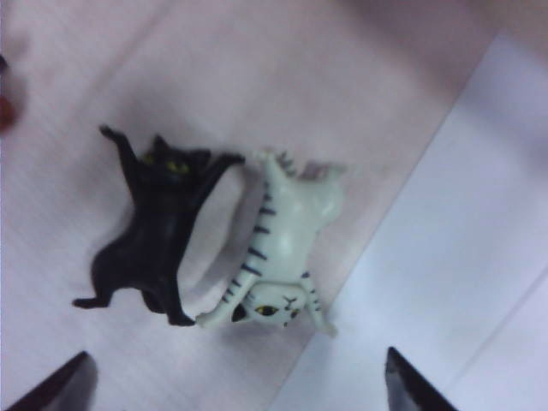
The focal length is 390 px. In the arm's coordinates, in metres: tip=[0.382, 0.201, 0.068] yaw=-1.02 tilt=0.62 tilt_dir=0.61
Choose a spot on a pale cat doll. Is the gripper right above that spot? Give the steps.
Pale cat doll: pixel (271, 290)
Going straight down, the gripper lands at: (256, 324)
Offset right in the picture ≈ 0.005 m
Offset up in the picture ≈ 0.014 m
Picture right, in the arm's axes = (cos(yaw), sin(yaw)) = (cos(-1.02), sin(-1.02)) = (0.523, -0.852)
Picture up, in the arm's axes = (-sin(yaw), cos(yaw)) = (0.852, 0.523)
Move = offset right × picture right + offset up × picture up = 0.005 × (0.523, -0.852) + 0.014 × (0.852, 0.523) = (0.015, 0.003) m
Target = tip + move = (0.382, 0.201) + (0.015, 0.003) = (0.397, 0.204) m
Distance to move = √(0.015² + 0.003²) = 0.015 m
Lined up (within 0.02 m)? 0.015 < 0.02, so yes
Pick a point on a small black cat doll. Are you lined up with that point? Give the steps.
Small black cat doll: pixel (169, 183)
Going straight down, the gripper lands at: (256, 324)
Offset right in the picture ≈ -0.025 m
Offset up in the picture ≈ 0.045 m
Picture right, in the arm's axes = (cos(yaw), sin(yaw)) = (cos(-1.02), sin(-1.02)) = (0.523, -0.852)
Picture up, in the arm's axes = (-sin(yaw), cos(yaw)) = (0.852, 0.523)
Move = offset right × picture right + offset up × picture up = -0.025 × (0.523, -0.852) + 0.045 × (0.852, 0.523) = (0.025, 0.045) m
Target = tip + move = (0.382, 0.201) + (0.025, 0.045) = (0.407, 0.246) m
Distance to move = √(0.025² + 0.045²) = 0.051 m
Lined up (within 0.02 m)? 0.051 ≥ 0.02, so no
